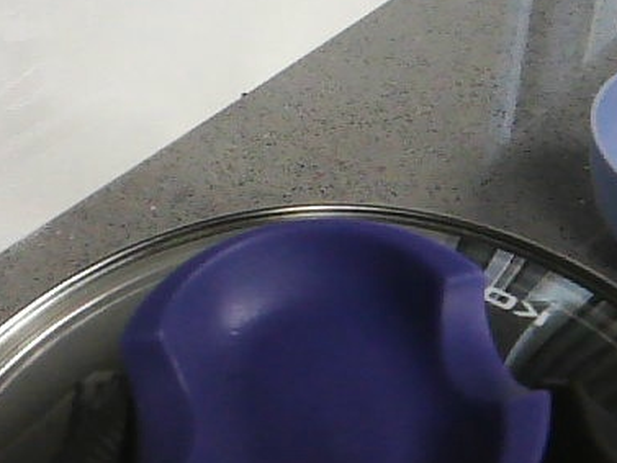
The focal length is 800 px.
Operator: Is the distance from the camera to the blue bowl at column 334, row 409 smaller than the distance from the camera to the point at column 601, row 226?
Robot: yes
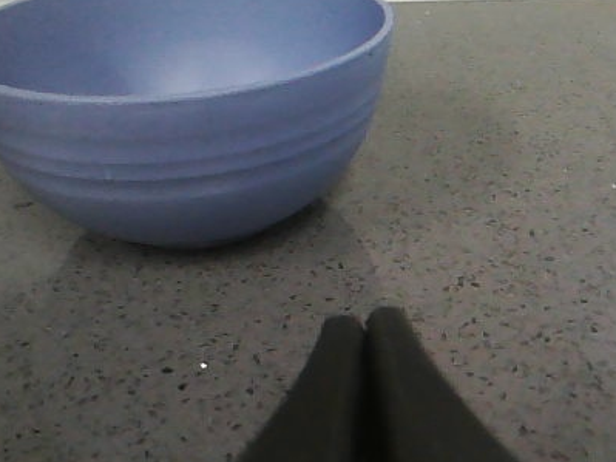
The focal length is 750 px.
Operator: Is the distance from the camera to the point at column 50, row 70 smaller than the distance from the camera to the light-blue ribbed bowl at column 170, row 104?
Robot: no
